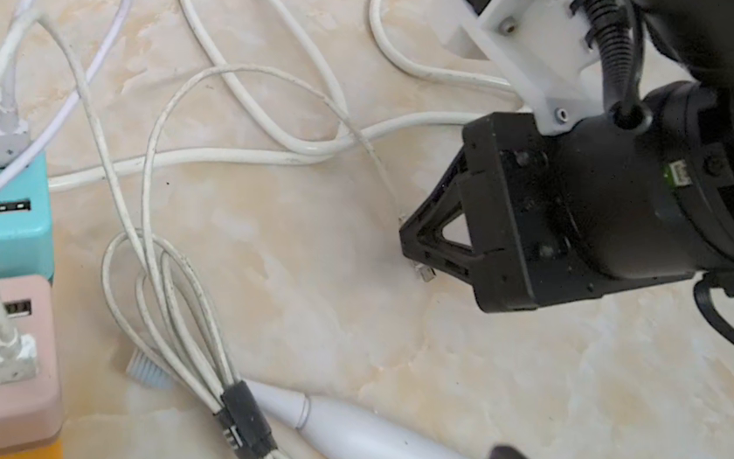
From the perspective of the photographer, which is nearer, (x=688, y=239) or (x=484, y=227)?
(x=688, y=239)

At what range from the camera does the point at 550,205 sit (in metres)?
0.24

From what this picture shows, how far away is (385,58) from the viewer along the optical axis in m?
0.41

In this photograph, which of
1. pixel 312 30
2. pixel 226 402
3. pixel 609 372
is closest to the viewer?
pixel 226 402

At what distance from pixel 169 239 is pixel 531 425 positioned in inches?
7.45

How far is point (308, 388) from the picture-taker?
277 millimetres

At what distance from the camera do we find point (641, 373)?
368mm

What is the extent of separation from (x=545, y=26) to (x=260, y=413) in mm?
181

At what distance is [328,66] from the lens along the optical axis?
387mm

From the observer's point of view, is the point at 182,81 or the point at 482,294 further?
the point at 182,81

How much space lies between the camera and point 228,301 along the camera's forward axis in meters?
0.28

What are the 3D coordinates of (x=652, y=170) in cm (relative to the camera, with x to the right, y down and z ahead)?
(8.2, -1.9, 21.1)

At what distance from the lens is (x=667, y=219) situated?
8.36 inches

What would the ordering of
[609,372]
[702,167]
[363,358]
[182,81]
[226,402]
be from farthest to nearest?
[609,372] > [182,81] > [363,358] > [226,402] > [702,167]

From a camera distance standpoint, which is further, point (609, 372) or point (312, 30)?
point (312, 30)

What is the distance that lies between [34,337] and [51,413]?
22 millimetres

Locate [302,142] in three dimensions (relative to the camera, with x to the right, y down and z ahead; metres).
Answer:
(-0.038, -0.048, 0.345)

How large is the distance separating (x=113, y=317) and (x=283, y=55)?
0.20 metres

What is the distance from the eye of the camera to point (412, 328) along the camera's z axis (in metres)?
0.32

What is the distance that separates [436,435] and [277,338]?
0.262ft

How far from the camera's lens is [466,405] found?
311 mm

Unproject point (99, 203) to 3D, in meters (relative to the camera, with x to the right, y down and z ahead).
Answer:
(-0.131, -0.011, 0.270)

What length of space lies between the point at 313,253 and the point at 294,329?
0.04 m
